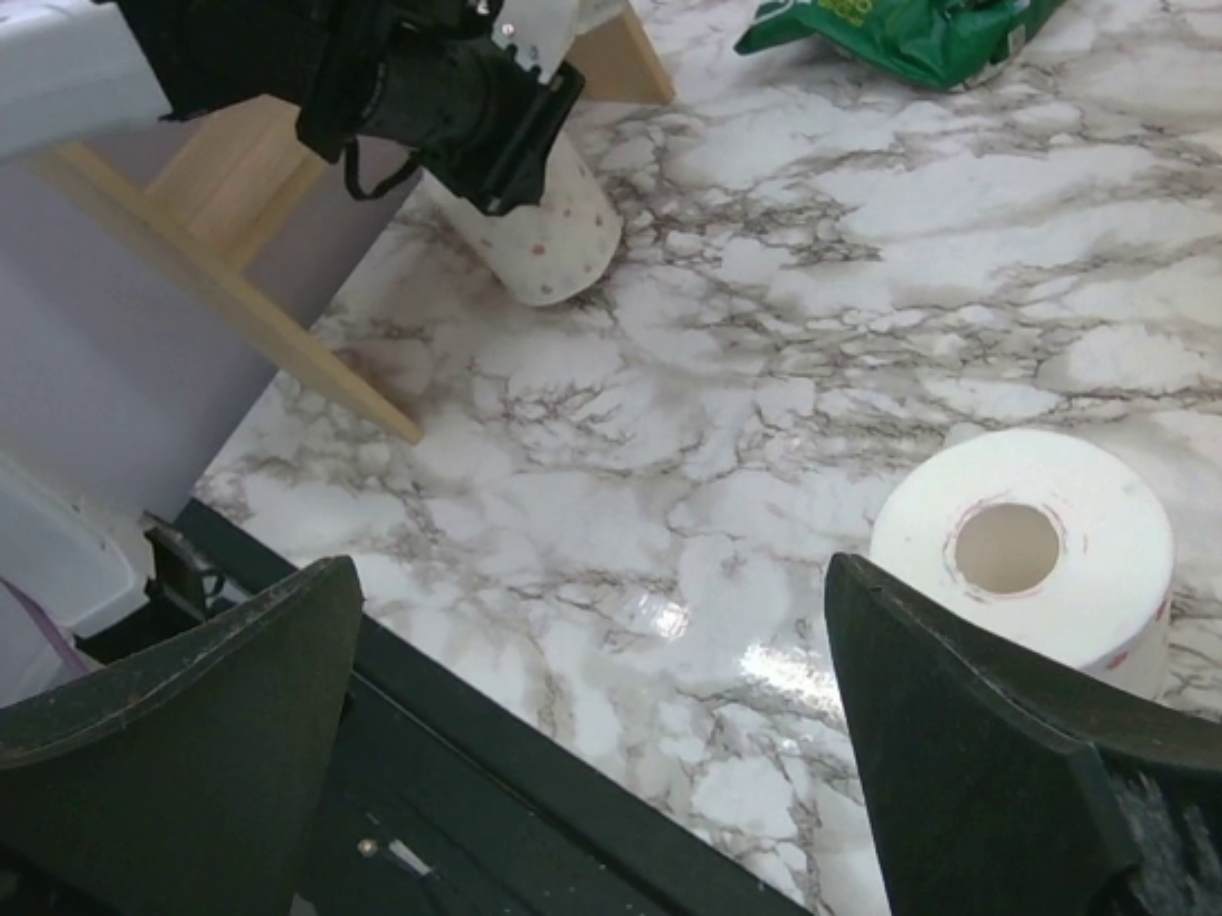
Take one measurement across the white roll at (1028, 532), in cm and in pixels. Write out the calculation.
Physical size ≈ 10.4 cm
Endpoints: (907, 478), (1168, 595)
Size in pixels = sqrt((1168 - 907)^2 + (595 - 478)^2) = 286 px
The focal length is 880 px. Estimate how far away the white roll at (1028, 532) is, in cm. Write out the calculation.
Distance = focal length * physical size / size in pixels = 880 * 10.4 / 286 = 32.0 cm
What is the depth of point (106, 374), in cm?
79.1
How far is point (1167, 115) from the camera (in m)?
0.545
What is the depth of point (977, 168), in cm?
59.2
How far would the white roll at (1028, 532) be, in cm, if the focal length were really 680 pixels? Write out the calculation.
Distance = focal length * physical size / size in pixels = 680 * 10.4 / 286 = 24.7 cm
